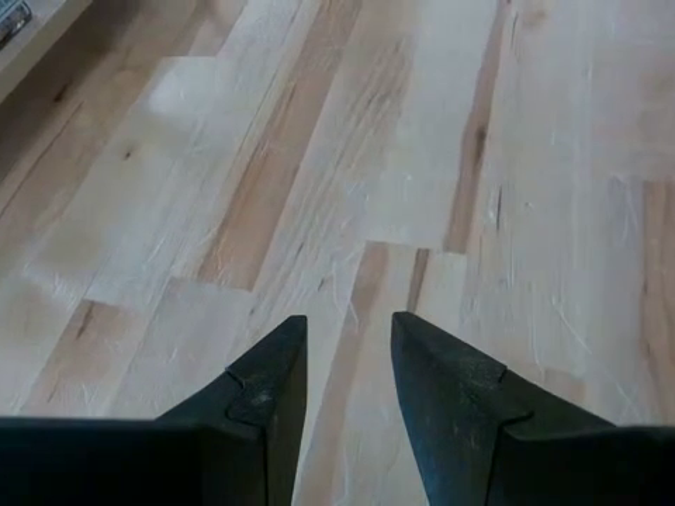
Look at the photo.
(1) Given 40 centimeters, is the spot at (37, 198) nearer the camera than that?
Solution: yep
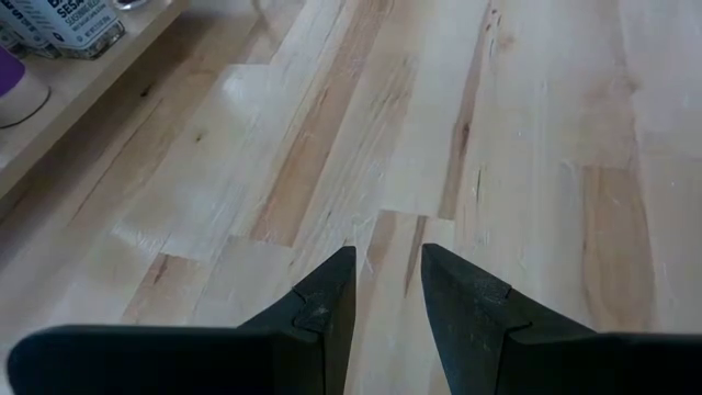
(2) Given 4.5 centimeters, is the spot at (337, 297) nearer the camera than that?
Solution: nope
